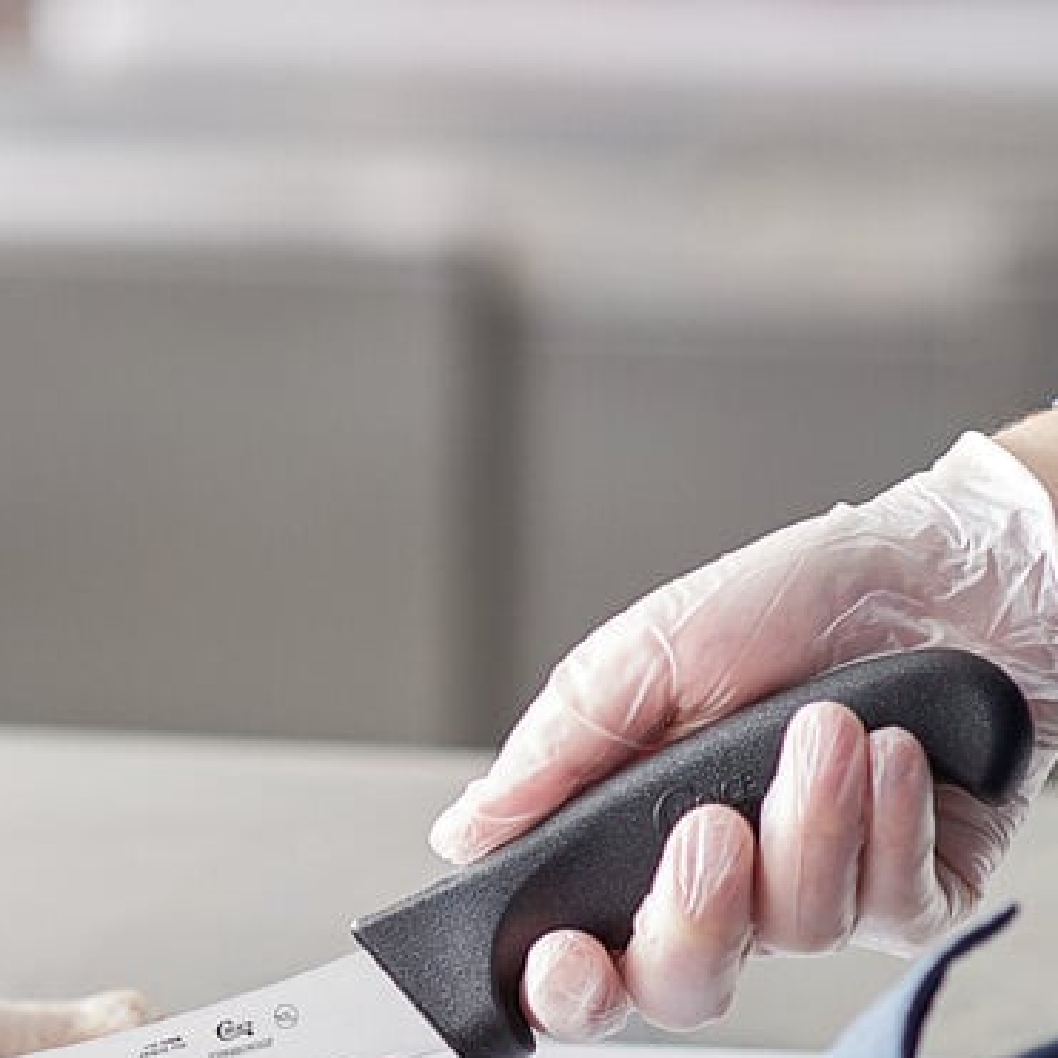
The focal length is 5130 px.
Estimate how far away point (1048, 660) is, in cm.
109.1
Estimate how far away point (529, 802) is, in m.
1.06
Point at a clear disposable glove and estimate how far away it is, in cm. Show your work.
Pixel: (831, 771)
Edge pixels: (523, 982), (1053, 531)
Size in pixels = √((1053 − 523)² + (982 − 531)²) = 696 px
Physical size ≈ 14.4 cm
Depth = focal length × physical size / size in pixels = 5130 × 14.4 / 696 = 106.1 cm
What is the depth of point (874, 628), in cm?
108.4
